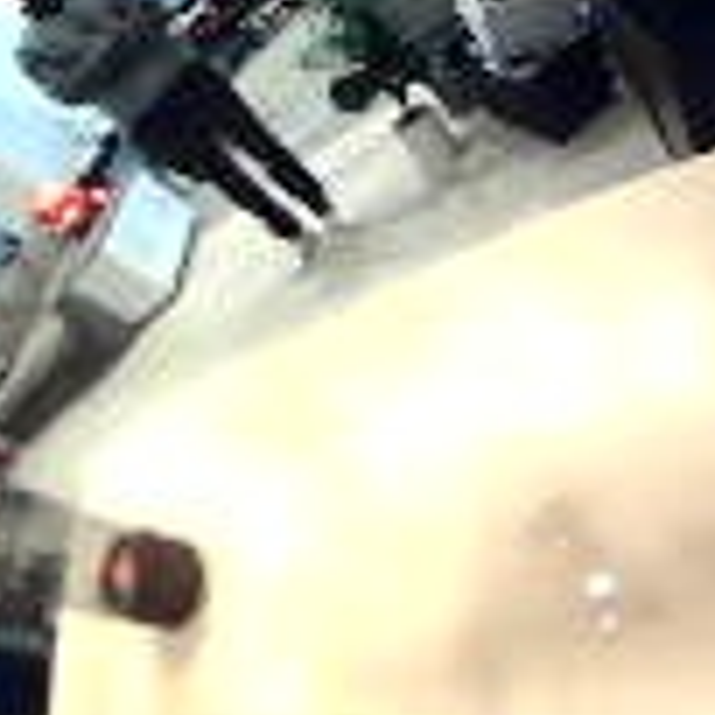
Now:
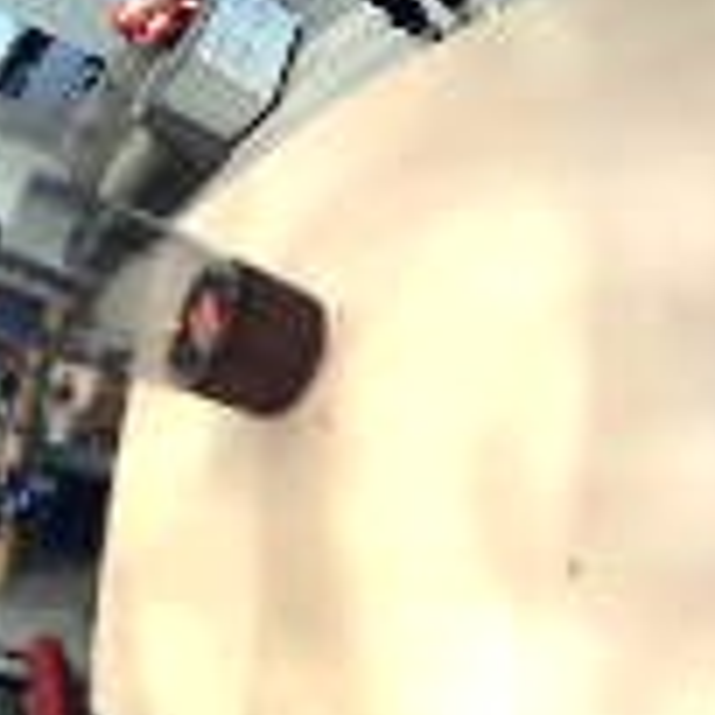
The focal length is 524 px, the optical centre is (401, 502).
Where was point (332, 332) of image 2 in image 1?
[215, 569]
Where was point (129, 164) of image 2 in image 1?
[43, 346]
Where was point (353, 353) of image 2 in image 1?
[231, 583]
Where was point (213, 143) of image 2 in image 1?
[118, 327]
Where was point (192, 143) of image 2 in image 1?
[100, 327]
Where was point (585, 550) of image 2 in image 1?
[346, 714]
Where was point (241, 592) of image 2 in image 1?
out of view
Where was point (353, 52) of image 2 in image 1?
[242, 251]
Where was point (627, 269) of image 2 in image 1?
[363, 552]
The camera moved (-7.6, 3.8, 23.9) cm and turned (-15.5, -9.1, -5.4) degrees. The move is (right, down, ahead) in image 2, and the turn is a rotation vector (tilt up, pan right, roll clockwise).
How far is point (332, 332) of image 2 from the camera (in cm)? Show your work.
Match in image 1: (215, 569)
Lens distortion: too large to triangulate
Estimated depth ~ 41.3 cm
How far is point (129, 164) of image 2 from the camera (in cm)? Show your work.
Match in image 1: (43, 346)
Lens distortion: too large to triangulate
Estimated depth ~ 242.8 cm
